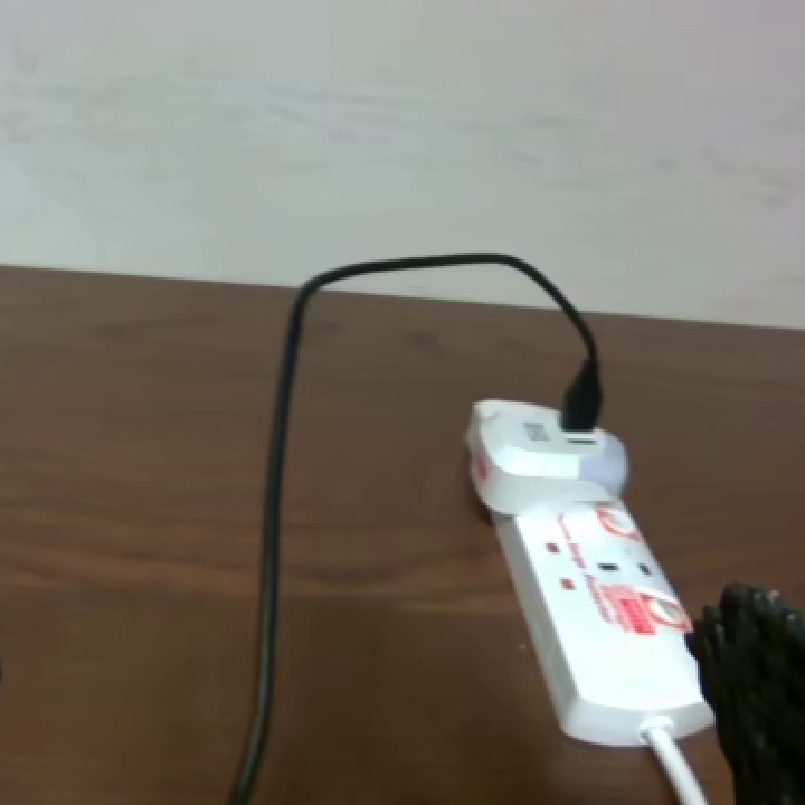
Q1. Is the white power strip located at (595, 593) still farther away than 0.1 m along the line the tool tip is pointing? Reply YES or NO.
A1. YES

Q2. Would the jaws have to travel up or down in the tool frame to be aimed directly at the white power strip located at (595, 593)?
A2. down

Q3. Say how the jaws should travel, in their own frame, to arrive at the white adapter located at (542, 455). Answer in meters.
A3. 0.100 right / 0.091 down / 0.222 forward

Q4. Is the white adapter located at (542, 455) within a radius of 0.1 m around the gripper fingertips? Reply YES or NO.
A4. NO

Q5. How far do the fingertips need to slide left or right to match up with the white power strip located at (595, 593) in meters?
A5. 0.114 right

